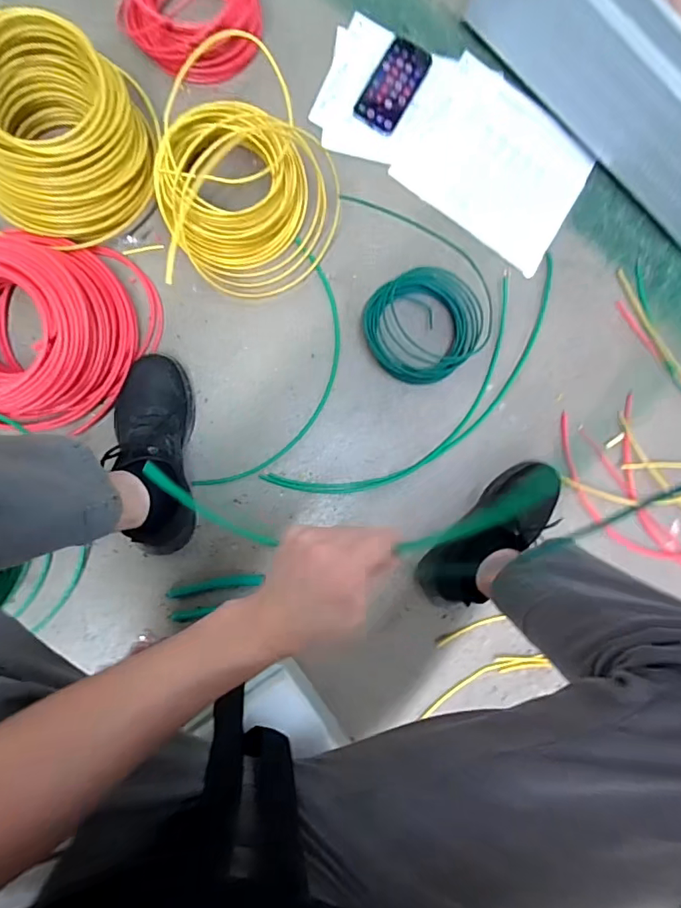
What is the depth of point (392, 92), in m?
0.81
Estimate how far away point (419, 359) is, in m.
0.76
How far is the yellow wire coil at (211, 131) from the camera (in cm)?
69.9
